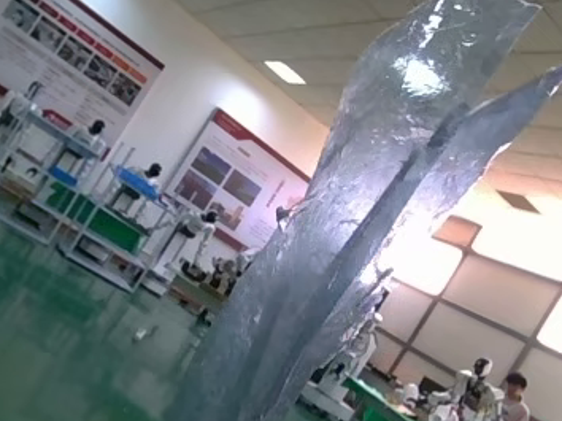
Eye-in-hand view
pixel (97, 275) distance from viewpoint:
6.34 m
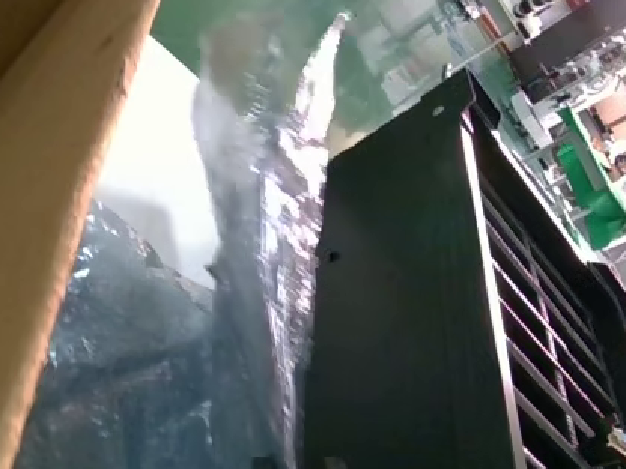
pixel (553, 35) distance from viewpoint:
7.19 m
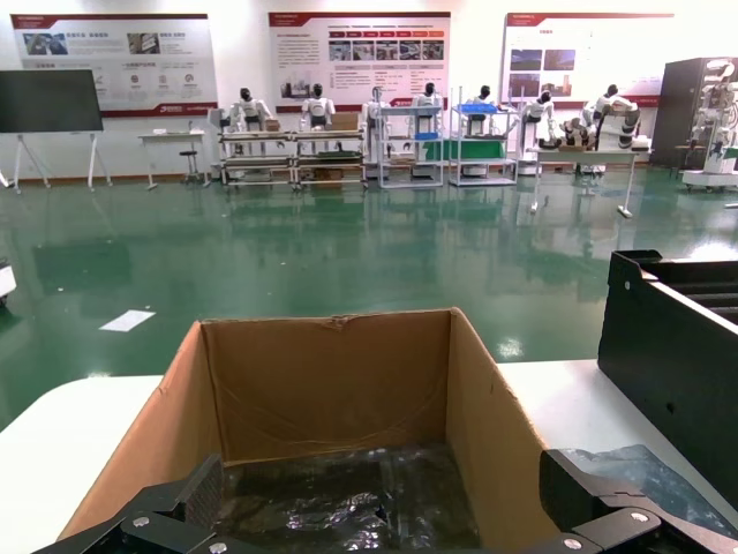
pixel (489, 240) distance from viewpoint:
3.84 m
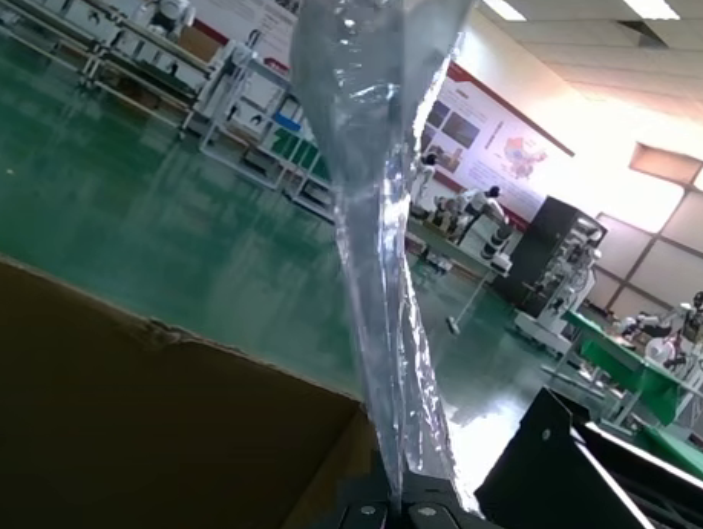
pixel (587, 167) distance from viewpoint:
8.09 m
